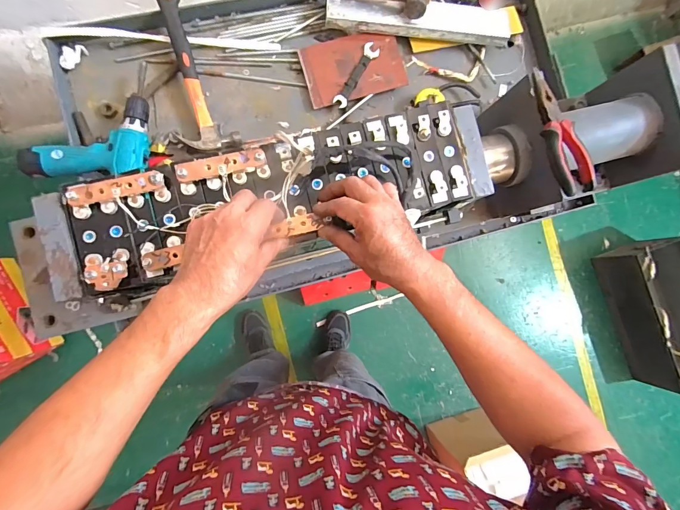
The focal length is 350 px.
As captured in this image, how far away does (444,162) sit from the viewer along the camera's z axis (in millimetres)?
475

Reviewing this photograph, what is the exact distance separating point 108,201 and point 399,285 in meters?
0.353

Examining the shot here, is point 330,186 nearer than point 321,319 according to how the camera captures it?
Yes

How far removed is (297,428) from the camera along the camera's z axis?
0.344 m

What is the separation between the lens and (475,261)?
150.0 centimetres

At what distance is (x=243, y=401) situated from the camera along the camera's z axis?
0.408 m

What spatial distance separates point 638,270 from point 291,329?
1.403 meters

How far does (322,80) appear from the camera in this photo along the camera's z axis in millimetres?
748

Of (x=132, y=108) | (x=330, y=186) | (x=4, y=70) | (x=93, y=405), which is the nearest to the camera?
(x=93, y=405)

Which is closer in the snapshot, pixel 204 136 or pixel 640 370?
pixel 204 136

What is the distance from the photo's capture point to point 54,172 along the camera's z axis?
634 millimetres

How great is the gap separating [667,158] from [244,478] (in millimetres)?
774

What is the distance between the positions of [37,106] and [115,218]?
134.9 centimetres

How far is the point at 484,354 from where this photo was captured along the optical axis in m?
0.352

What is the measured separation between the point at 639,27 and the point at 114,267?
7.795 feet

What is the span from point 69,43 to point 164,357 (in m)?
0.759

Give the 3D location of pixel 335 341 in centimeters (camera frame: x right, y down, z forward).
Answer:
(-1.8, 32.7, 133.9)

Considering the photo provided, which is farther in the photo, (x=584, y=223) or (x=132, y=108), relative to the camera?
(x=584, y=223)

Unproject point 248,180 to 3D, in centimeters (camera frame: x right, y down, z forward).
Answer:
(-11.6, -9.5, 44.5)

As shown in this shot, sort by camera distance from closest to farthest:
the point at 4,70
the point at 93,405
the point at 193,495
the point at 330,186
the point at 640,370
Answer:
the point at 193,495, the point at 93,405, the point at 330,186, the point at 4,70, the point at 640,370

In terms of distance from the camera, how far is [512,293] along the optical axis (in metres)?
1.545

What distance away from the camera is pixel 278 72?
2.472 feet

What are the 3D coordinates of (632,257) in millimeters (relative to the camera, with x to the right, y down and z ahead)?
(1174, 8, 1414)
